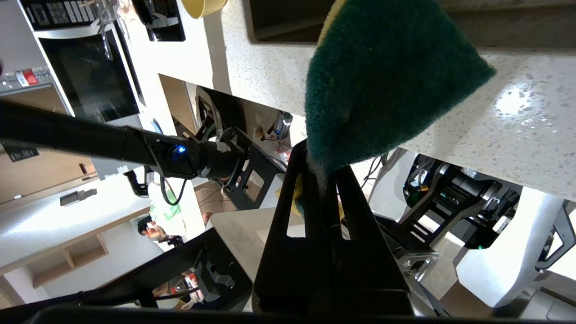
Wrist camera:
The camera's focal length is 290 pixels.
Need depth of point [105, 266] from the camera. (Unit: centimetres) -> Roughly 443.0 centimetres.
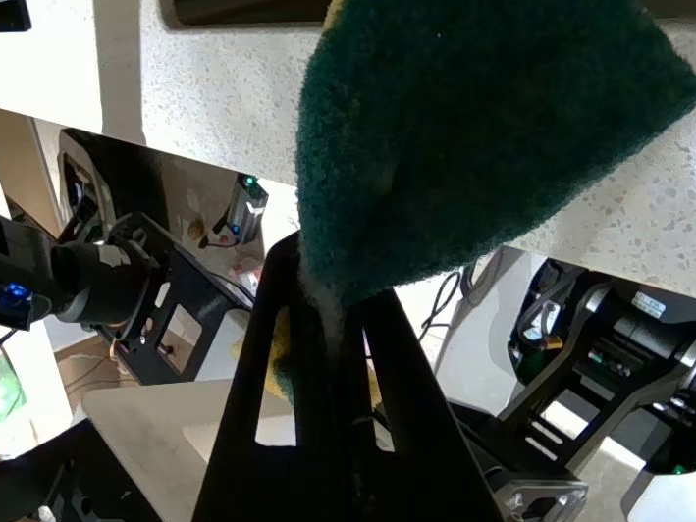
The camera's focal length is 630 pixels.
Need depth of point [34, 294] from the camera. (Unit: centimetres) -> Roughly 54.5 centimetres.
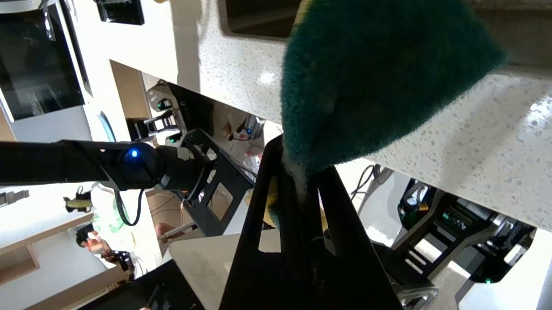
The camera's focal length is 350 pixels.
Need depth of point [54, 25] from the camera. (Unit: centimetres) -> Roughly 116.2 centimetres.
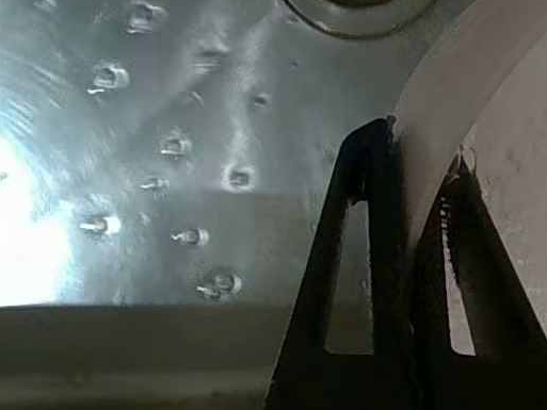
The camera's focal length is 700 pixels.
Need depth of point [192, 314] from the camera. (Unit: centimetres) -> Roughly 40.6 centimetres.
